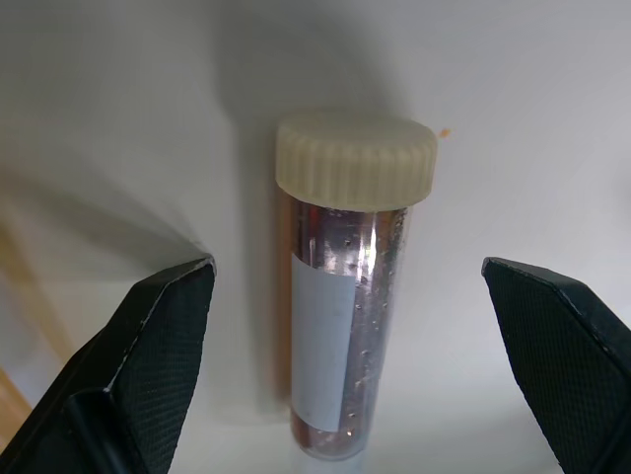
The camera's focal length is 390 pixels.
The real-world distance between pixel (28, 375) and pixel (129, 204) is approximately 5.8 centimetres.
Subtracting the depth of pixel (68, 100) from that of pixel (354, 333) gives 2.4 centimetres.
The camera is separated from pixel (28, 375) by 10.6 centimetres.
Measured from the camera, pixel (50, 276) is 9.7 centimetres away.
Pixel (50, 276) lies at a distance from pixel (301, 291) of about 6.3 centimetres.
